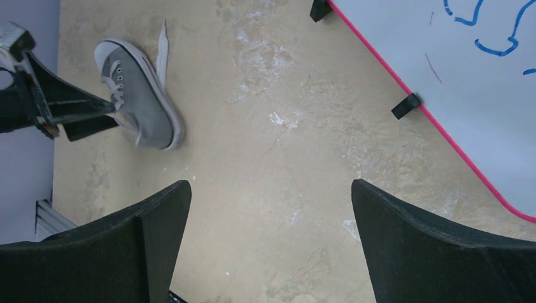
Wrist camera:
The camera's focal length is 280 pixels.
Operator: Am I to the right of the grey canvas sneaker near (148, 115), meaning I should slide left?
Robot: yep
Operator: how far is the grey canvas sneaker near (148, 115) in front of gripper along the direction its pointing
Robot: approximately 23.5 cm
